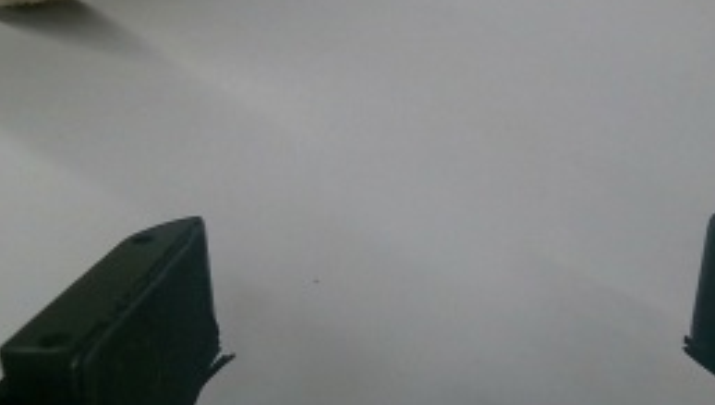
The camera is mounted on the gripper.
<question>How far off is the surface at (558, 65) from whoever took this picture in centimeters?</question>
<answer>about 19 cm</answer>
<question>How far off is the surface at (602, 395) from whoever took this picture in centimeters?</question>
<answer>about 13 cm</answer>
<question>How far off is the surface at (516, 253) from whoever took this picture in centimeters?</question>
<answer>about 15 cm</answer>
